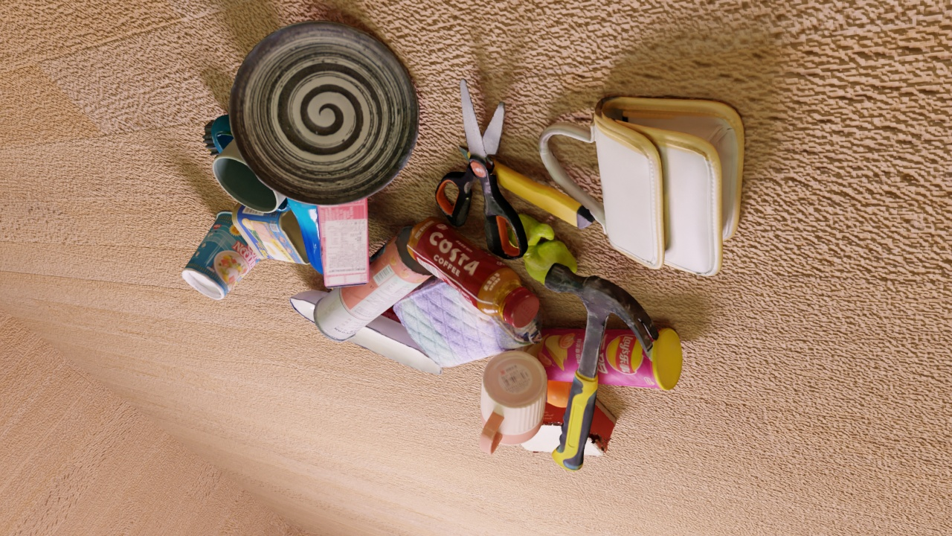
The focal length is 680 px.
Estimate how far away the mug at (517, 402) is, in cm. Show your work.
Edges: (516, 350), (511, 445)
Actual span ≈ 11.8 cm
Span in pixels = sqrt((516 - 511)^2 + (445 - 350)^2) = 95 px
Depth = focal length * actual span / span in pixels = 680 * 11.8 / 95 = 84.5 cm
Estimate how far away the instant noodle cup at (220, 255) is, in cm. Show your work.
Edges: (231, 212), (187, 283)
Actual span ≈ 12.8 cm
Span in pixels = sqrt((231 - 187)^2 + (283 - 212)^2) = 84 px
Depth = focal length * actual span / span in pixels = 680 * 12.8 / 84 = 103.6 cm
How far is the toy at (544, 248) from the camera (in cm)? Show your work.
Edges: (544, 223), (544, 284)
Actual span ≈ 6.8 cm
Span in pixels = 284 - 223 = 61 px
Depth = focal length * actual span / span in pixels = 680 * 6.8 / 61 = 75.8 cm
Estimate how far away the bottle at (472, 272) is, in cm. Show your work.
Edges: (413, 226), (535, 318)
Actual span ≈ 16.9 cm
Span in pixels = sqrt((535 - 413)^2 + (318 - 226)^2) = 153 px
Depth = focal length * actual span / span in pixels = 680 * 16.9 / 153 = 75.1 cm
